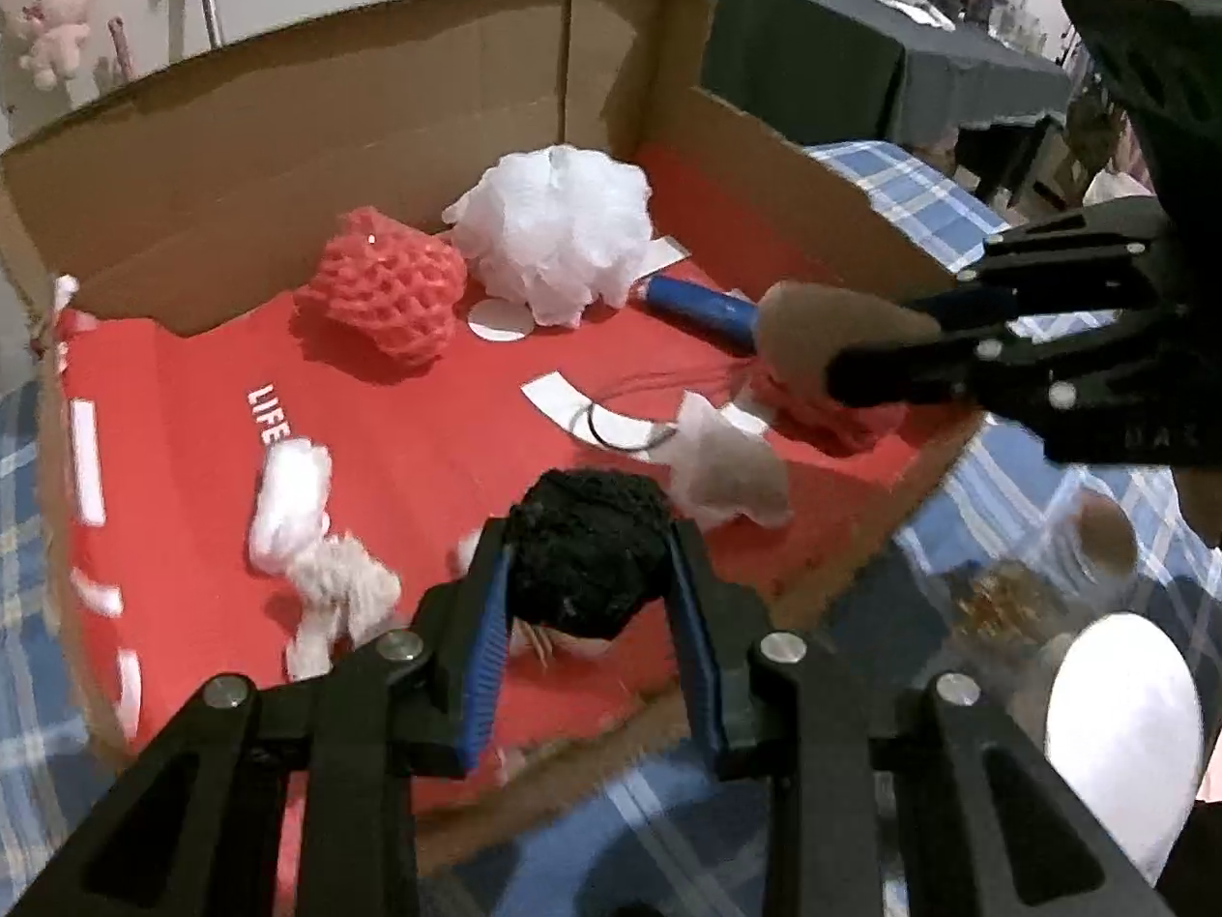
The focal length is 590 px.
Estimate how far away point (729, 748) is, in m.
0.067
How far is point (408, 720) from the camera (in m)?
0.068
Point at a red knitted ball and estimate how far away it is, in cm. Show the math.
Position in the image: (391, 281)
Endpoints: (365, 333), (422, 232)
Size in pixels = √((422 − 365)² + (333 − 232)²) = 116 px
Real size ≈ 4.9 cm
Depth = focal length × real size / size in pixels = 590 × 4.9 / 116 = 24.9 cm
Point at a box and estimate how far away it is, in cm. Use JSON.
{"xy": [191, 197], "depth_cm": 21.4}
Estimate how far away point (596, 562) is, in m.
0.106
